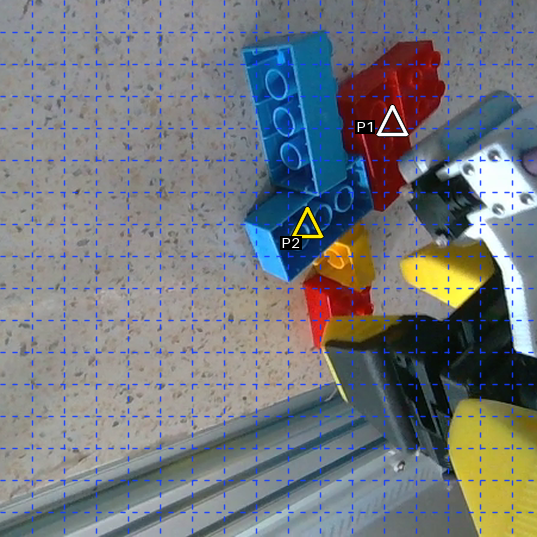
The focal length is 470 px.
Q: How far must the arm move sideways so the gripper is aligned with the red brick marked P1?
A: 0.09 metres to the right
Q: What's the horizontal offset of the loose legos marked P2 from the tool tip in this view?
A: 0.04 metres to the right
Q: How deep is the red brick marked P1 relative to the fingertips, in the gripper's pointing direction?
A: ~0.17 metres
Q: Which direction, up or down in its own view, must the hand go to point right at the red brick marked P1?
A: up
